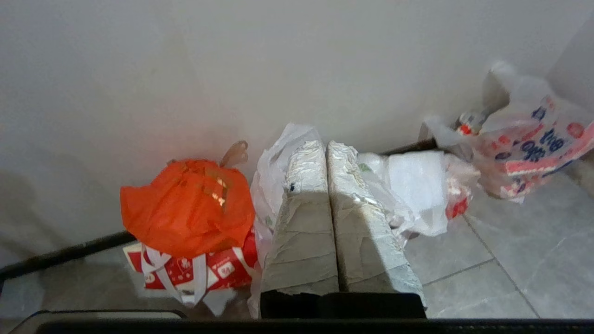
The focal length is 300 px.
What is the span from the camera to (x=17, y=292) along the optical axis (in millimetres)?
774

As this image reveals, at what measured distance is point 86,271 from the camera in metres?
0.789

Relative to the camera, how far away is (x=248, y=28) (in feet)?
1.639

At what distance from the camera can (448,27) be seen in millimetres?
624

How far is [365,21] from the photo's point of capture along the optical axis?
0.557 m

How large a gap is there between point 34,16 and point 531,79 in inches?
39.91

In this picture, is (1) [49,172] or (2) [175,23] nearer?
(2) [175,23]

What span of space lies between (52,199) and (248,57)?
520 millimetres

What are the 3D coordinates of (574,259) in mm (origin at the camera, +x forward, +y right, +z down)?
(739, 684, 224)

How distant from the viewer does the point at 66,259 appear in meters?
0.786

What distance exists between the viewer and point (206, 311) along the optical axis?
0.707 m

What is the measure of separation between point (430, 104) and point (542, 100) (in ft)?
0.838

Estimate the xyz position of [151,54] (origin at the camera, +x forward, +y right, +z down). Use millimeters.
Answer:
(480, -235, -185)

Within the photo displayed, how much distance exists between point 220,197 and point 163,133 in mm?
175

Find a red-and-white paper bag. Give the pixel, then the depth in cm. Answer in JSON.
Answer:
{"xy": [185, 273], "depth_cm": 59.6}

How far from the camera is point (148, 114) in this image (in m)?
0.558

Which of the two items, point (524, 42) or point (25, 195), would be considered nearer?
point (25, 195)

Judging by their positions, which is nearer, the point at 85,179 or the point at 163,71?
the point at 163,71

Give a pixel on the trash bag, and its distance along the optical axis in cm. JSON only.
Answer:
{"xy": [408, 185], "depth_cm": 71.1}
